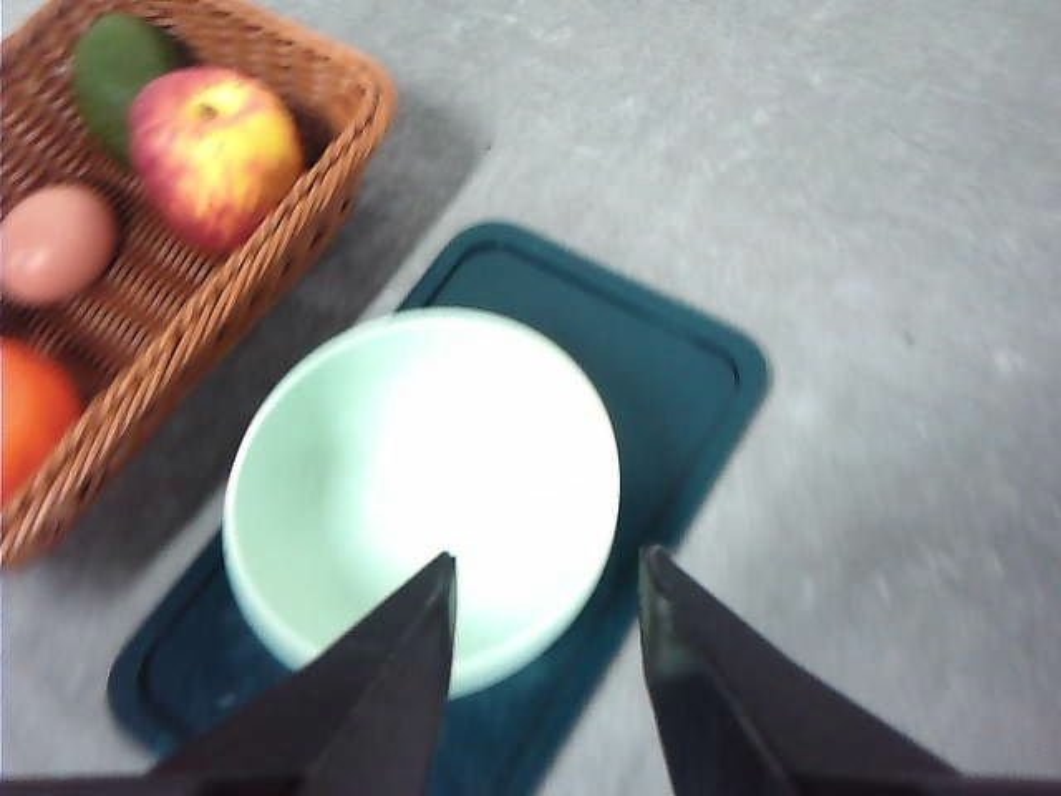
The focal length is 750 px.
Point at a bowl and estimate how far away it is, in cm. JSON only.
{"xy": [440, 430], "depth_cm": 30.3}
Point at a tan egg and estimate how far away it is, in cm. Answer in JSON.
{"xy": [60, 232], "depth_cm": 33.4}
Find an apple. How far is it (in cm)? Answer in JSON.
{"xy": [216, 148], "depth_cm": 30.3}
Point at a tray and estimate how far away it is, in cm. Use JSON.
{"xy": [680, 380], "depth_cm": 32.4}
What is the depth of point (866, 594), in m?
0.29
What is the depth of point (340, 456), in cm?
29.5
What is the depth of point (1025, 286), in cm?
33.3
